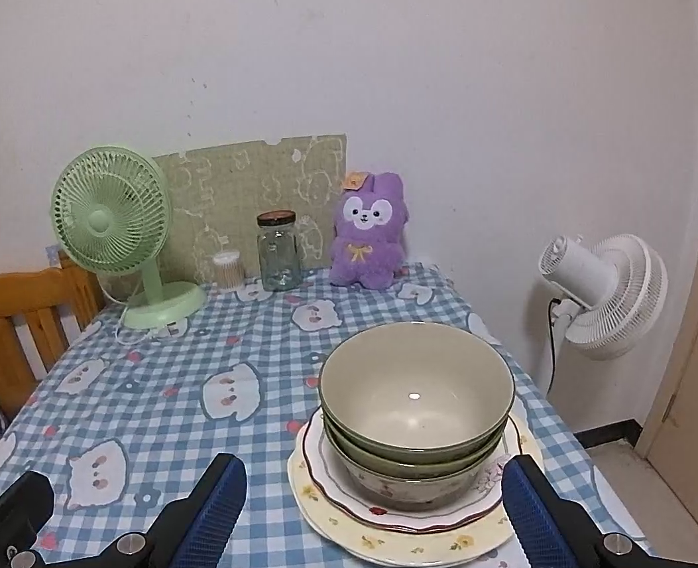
Input: Depth reading at point (x=584, y=173)? Measure in meters. Round it.
Output: roughly 0.84 metres
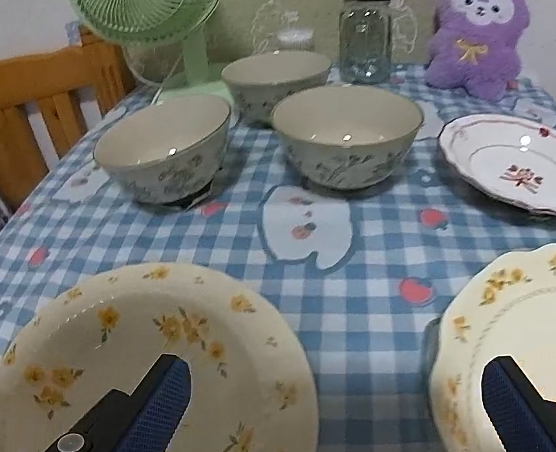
Input: Depth reading at point (x=271, y=72)? Measure in meters. Round it.
Output: roughly 0.48 metres
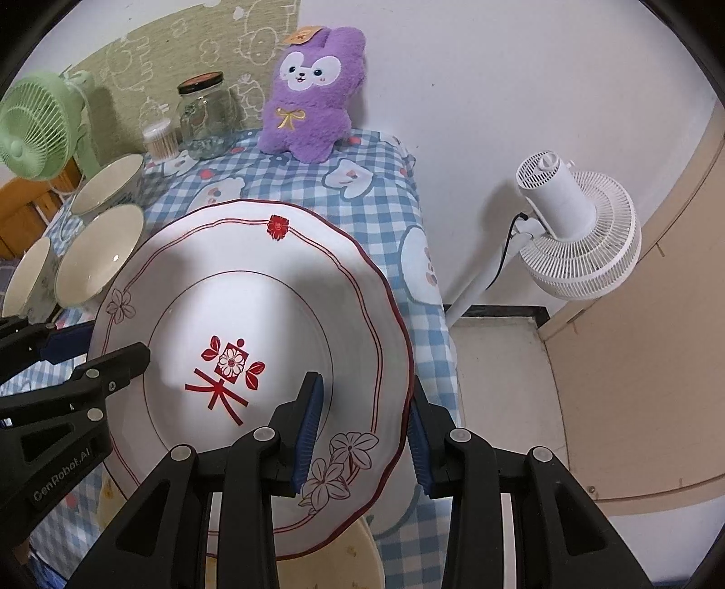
Input: Depth reading at point (x=466, y=377)? Measure in meters. Round it.
Output: roughly 1.01 metres
